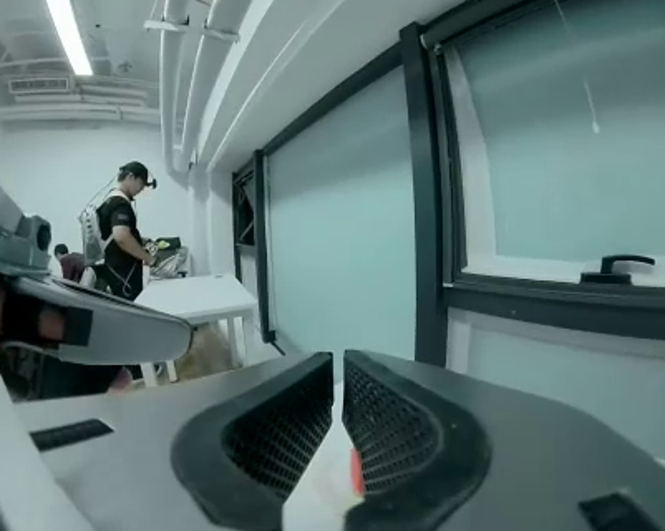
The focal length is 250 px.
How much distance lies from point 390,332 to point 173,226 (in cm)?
292.1

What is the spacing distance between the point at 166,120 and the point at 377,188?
1.862 m

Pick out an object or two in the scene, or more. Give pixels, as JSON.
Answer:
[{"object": "thin slit", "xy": [339, 370]}, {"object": "watermelon", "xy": [355, 470]}]

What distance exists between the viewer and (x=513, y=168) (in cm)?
54.3

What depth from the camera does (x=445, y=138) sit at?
0.639 m

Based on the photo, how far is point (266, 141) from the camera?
1.757m

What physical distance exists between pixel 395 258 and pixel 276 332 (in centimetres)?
158.0

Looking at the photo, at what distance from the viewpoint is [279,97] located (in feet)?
3.616

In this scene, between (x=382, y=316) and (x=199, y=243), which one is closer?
(x=382, y=316)

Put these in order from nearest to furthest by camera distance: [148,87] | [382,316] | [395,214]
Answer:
1. [395,214]
2. [382,316]
3. [148,87]

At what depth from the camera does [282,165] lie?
1.715m

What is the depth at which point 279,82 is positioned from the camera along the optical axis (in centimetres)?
96.1

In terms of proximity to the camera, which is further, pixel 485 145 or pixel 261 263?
pixel 261 263

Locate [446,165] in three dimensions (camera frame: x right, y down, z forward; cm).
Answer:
(33.4, -28.6, 65.1)

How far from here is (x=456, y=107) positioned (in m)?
0.622

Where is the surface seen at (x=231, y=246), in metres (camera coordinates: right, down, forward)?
(-1.146, -0.201, 2.728)

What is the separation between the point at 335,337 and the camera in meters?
1.361

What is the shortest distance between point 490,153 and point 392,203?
0.393 m
